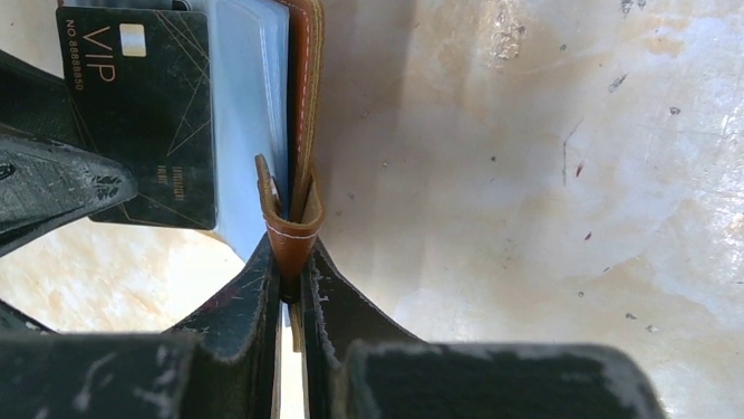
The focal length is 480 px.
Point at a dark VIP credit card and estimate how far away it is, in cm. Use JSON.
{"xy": [134, 51], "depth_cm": 16.4}
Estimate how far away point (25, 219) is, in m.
0.152
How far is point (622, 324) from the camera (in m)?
0.131
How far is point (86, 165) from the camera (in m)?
0.150
